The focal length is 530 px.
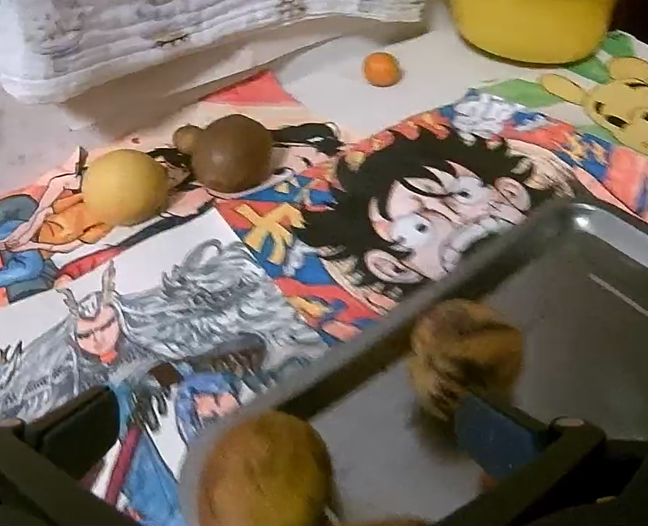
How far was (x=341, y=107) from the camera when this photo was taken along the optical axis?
18.42 inches

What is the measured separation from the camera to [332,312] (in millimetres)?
295

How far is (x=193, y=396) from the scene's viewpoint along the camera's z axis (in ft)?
0.842

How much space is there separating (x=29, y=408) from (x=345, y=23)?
45.9 centimetres

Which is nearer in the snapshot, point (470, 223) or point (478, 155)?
point (470, 223)

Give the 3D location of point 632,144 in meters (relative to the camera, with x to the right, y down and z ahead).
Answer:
(0.256, -0.096, 0.374)

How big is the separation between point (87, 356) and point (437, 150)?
0.942 feet

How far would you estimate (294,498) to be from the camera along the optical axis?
177 mm

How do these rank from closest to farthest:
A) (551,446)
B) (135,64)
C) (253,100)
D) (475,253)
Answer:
1. (551,446)
2. (475,253)
3. (135,64)
4. (253,100)

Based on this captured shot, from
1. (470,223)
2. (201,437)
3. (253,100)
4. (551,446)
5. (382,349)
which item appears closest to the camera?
(551,446)

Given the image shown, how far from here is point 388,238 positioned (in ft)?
1.094

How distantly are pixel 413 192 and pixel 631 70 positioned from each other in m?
0.328

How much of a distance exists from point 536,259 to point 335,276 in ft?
0.404

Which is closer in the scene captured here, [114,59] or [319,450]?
[319,450]

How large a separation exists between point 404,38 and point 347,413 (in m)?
0.471

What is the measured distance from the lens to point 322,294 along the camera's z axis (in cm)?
30.5

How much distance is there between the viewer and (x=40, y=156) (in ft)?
1.369

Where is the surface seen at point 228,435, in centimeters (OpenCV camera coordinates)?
(-3.7, 6.8, 19.6)

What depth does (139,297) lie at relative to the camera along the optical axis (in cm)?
31.5

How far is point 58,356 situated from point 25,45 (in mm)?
212

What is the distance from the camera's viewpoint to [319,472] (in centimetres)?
18.8

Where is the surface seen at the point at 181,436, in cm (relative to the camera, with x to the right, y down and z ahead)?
(-6.9, 8.5, 24.0)
